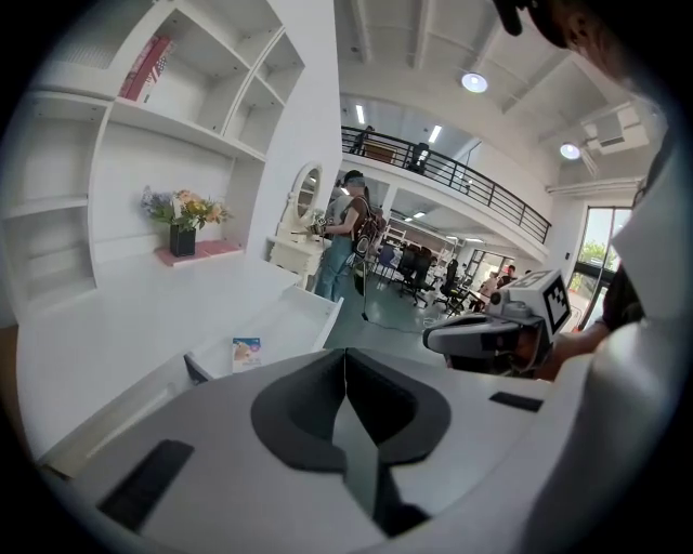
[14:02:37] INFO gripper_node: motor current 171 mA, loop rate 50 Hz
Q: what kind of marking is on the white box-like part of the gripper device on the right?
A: it has a black and white square marker pattern, like a blocky code.
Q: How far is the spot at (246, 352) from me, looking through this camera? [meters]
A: 0.42
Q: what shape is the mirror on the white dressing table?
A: oval
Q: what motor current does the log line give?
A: 171 mA
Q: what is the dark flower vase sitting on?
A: the vase is sitting on something flat and pinkish-red on the white desk.
